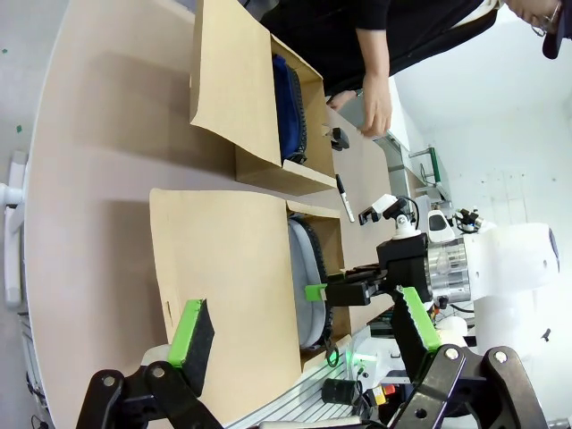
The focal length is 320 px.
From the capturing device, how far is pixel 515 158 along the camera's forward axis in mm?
2609

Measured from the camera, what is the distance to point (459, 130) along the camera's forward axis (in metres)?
2.927

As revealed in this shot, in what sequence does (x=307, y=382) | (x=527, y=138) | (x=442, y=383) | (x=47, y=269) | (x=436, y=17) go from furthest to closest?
1. (x=527, y=138)
2. (x=307, y=382)
3. (x=436, y=17)
4. (x=47, y=269)
5. (x=442, y=383)

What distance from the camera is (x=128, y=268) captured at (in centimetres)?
32.6

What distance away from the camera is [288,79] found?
520 millimetres

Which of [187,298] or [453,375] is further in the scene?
[187,298]

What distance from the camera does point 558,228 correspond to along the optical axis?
2325 mm

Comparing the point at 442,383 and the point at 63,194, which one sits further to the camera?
the point at 63,194

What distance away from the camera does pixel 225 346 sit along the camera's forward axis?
1.028 feet

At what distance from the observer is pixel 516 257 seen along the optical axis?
1.026 ft

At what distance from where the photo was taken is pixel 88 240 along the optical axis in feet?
0.954

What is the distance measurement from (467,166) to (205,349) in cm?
339.5

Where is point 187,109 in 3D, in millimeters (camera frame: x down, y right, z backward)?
(-155, -140, -427)

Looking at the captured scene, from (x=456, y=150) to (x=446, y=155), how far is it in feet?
0.384

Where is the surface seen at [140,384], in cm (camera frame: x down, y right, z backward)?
(5.2, -4.5, -8.5)

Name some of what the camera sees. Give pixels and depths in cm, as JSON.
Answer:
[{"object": "navy pouch", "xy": [288, 107], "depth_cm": 50.6}]

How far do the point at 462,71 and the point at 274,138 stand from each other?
2.743m

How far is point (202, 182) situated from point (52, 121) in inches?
8.65
